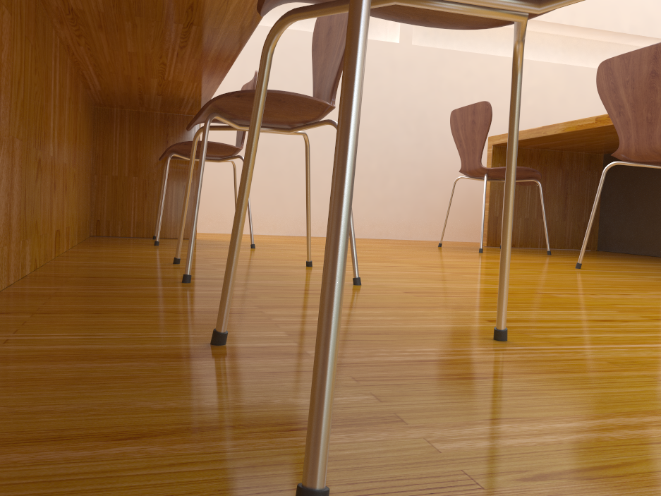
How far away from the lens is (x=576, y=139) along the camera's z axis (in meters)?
3.04

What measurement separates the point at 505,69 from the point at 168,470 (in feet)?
13.5

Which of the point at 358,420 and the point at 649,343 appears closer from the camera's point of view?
the point at 358,420

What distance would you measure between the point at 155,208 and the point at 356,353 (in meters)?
2.24

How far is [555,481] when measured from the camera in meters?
0.38

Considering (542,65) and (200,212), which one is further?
(542,65)

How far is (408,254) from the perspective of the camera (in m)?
2.49

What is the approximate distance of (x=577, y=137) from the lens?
2.99 m

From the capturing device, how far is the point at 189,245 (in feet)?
4.09

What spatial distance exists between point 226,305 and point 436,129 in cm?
345

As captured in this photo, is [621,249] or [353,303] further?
[621,249]

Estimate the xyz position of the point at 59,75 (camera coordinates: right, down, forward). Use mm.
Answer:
(-699, -446, 1601)

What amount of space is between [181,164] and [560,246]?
2.17 metres

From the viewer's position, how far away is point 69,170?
1.87 m

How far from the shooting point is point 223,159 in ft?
8.21

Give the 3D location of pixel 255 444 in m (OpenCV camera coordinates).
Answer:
(-0.05, 0.13, 0.41)

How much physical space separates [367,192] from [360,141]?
31 centimetres

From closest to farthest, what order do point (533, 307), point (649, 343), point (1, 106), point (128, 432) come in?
point (128, 432)
point (649, 343)
point (1, 106)
point (533, 307)

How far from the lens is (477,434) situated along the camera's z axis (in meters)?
0.45

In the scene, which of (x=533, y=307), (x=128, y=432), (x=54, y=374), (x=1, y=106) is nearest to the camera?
(x=128, y=432)

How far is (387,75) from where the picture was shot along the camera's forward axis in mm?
3834

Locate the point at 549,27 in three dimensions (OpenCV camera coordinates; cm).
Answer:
(148, -149, 425)

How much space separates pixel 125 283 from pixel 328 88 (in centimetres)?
65
